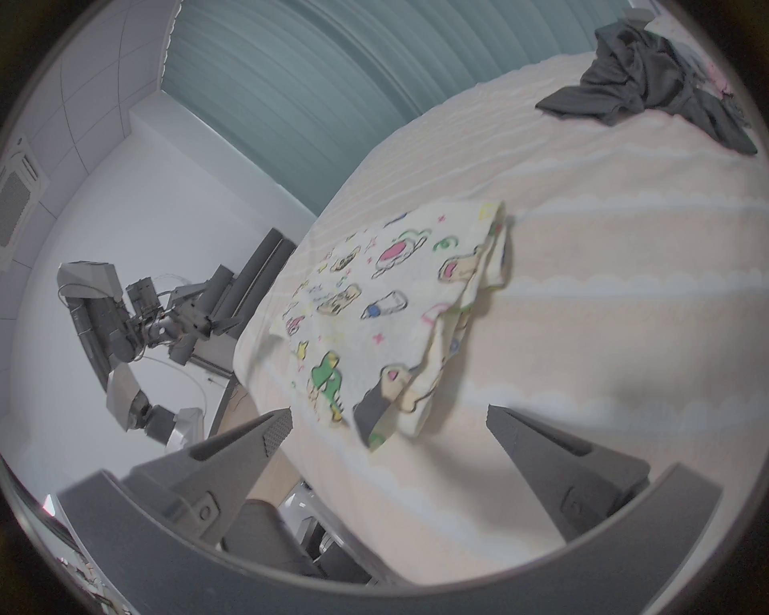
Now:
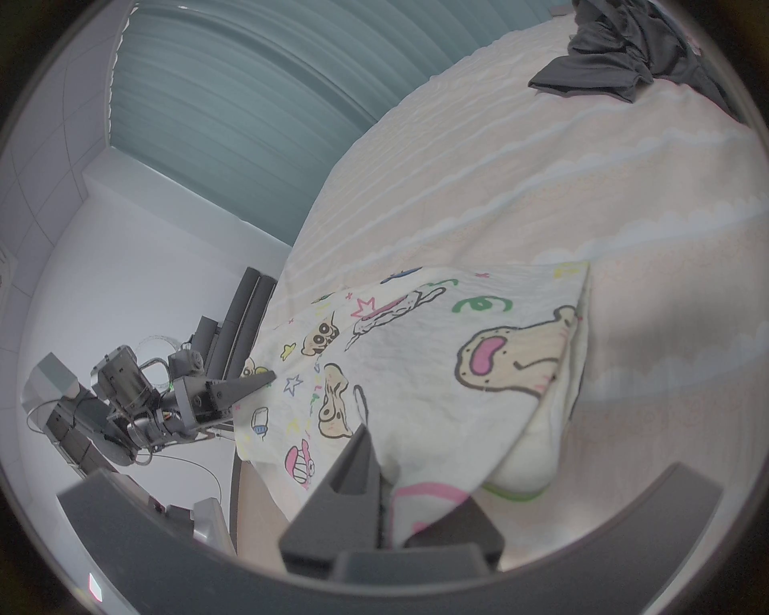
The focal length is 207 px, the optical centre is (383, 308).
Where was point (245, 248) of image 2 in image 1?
[274, 210]
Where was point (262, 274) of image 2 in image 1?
[285, 237]
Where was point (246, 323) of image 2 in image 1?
[260, 280]
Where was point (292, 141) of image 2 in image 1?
[338, 118]
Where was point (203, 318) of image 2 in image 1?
[221, 267]
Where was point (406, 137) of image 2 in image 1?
[438, 135]
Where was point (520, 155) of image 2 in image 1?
[506, 159]
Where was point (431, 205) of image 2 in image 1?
[437, 187]
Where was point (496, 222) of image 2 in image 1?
[472, 199]
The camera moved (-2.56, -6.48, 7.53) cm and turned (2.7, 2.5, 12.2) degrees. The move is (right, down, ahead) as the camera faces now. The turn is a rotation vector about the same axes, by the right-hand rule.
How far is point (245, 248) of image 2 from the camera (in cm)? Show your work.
Same point in image 1: (274, 210)
Lens distortion: too large to triangulate
Estimated depth ≈ 187.5 cm
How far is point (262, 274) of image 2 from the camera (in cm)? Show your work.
Same point in image 1: (285, 237)
Lens distortion: too large to triangulate
Estimated depth ≈ 197.6 cm
